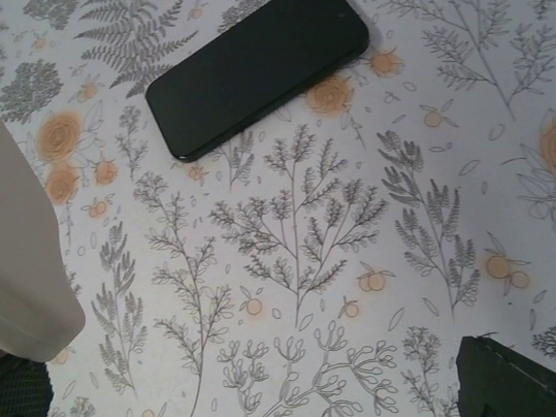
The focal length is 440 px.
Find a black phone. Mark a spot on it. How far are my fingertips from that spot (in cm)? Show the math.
Where the fingertips would meet: at (257, 368), depth ≈ 9.5 cm
Black phone: at (302, 35), depth ≈ 28.5 cm
Ahead = object depth - fingertip depth = 28.5 - 9.5 = 19.0 cm
Right of the fingertips ≈ 3.3 cm
Down from the fingertips ≈ -14.7 cm
Straight-line distance = √(ahead² + right² + down²) = √(19.0² + 3.3² + (-14.7)²) = 24.2 cm
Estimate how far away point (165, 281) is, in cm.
27.8
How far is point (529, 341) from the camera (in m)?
0.211
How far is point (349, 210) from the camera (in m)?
0.255
